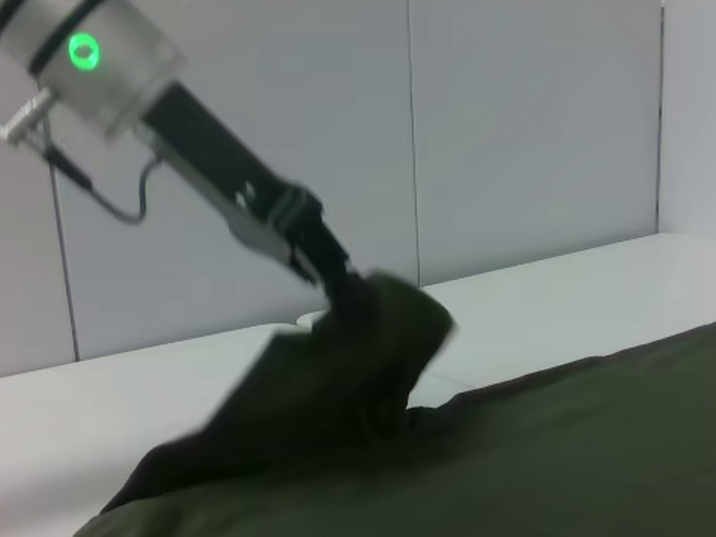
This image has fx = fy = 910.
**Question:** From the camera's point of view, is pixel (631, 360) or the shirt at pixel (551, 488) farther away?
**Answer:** Looks like pixel (631, 360).

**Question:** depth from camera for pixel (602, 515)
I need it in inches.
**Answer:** Around 18.3 in.

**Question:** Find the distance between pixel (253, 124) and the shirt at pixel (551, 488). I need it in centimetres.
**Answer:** My estimate is 50.8 cm.

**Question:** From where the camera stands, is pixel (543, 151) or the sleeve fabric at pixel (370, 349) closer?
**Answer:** Going with the sleeve fabric at pixel (370, 349).

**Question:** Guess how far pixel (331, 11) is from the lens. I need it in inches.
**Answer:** That's 36.0 in.

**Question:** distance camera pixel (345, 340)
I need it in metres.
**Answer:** 0.563 m from the camera.

